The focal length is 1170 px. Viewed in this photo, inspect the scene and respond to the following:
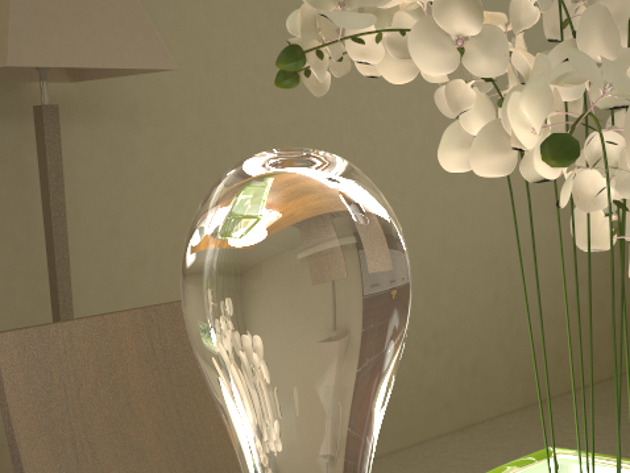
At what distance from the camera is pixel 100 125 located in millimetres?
3618

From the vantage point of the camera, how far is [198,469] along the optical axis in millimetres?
1585

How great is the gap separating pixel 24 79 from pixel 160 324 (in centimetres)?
194

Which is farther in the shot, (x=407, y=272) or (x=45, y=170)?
(x=45, y=170)

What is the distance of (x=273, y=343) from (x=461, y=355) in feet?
15.5

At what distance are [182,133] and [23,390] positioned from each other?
245 centimetres

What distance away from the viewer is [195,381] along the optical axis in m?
1.63

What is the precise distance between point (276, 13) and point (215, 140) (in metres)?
0.53

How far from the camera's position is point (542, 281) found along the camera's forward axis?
530 centimetres

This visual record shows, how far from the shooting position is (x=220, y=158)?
3952mm

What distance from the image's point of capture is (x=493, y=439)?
471 cm

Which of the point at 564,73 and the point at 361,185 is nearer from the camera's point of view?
the point at 361,185

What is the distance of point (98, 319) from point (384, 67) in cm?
99

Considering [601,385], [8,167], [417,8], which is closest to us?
[417,8]

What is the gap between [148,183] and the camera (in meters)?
3.74

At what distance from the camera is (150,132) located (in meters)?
3.75

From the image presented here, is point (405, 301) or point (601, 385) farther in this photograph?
point (601, 385)

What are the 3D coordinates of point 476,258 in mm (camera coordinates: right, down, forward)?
(688, 96, 4947)

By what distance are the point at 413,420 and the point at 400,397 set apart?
133 millimetres

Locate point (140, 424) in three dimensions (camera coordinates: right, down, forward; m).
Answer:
(-0.23, 0.25, 1.55)

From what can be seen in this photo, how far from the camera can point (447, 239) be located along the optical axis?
4809 millimetres

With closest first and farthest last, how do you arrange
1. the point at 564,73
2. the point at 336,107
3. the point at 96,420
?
the point at 564,73, the point at 96,420, the point at 336,107

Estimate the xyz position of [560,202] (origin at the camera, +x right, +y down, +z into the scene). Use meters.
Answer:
(0.11, -0.01, 0.50)
